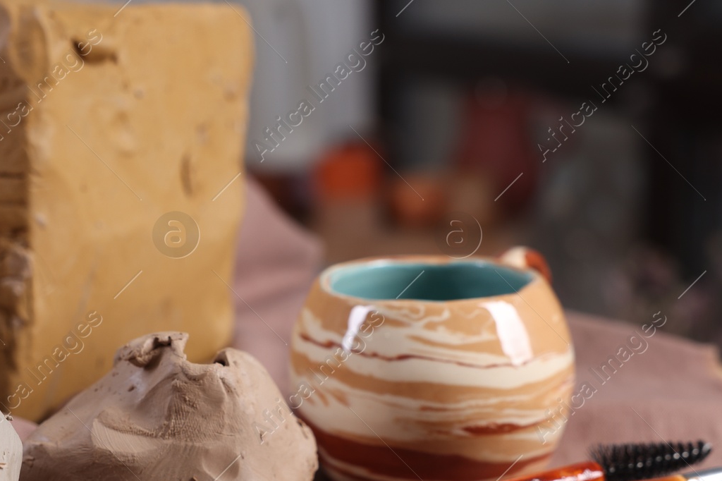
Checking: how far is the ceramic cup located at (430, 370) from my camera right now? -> 17.6 in
